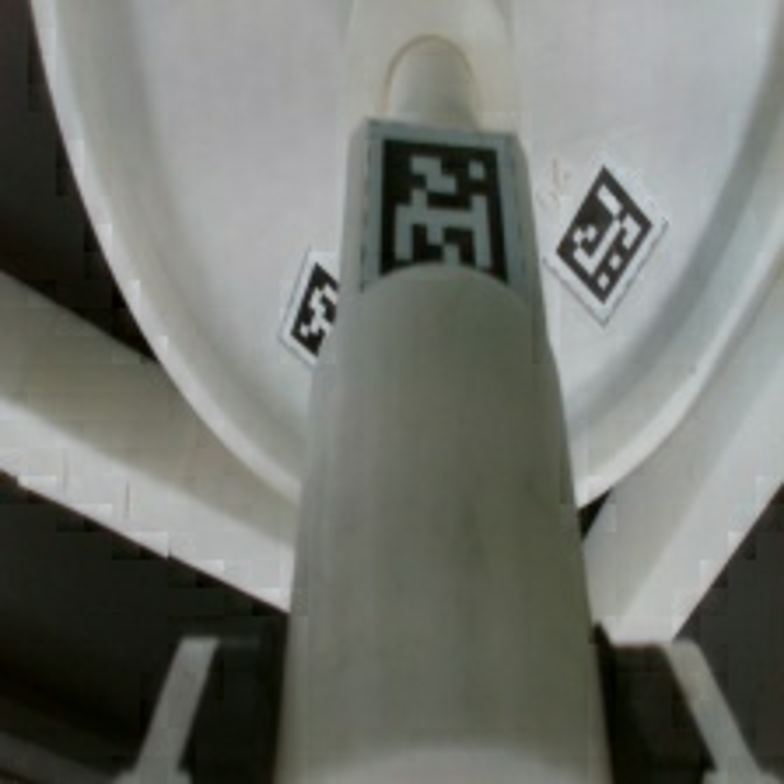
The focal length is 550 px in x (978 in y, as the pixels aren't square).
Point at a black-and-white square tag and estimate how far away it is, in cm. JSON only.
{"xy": [617, 225], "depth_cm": 16.9}
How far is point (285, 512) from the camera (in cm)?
19.6
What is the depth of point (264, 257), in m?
0.176
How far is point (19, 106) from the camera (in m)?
0.168
